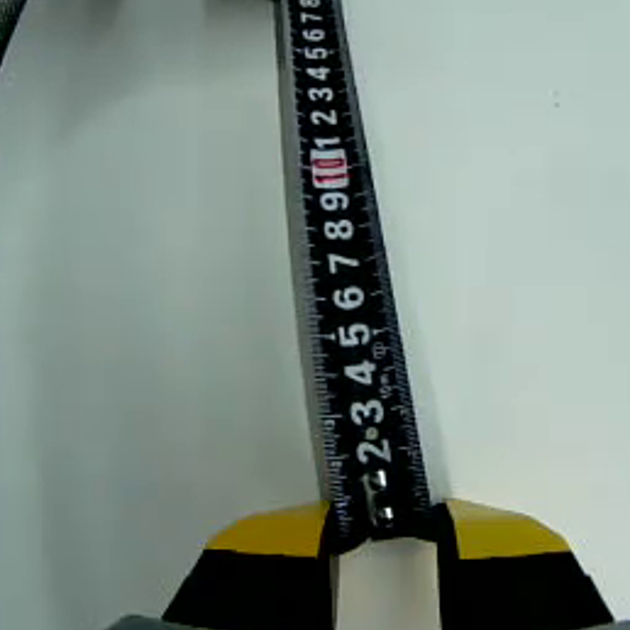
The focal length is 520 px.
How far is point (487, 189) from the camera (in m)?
0.16
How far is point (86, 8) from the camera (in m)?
0.21
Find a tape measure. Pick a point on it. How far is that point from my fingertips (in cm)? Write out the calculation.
Where the fingertips would meet: pixel (388, 496), depth ≈ 12.5 cm
Tape measure: pixel (357, 369), depth ≈ 12.0 cm
Forward = object depth − fingertip depth = 12.0 − 12.5 = -0.5 cm
Right of the fingertips ≈ -0.8 cm
Down from the fingertips ≈ -3.6 cm
Straight-line distance = √(forward² + right² + down²) = √((-0.5)² + (-0.8)² + (-3.6)²) = 3.7 cm
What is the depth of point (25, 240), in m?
0.16
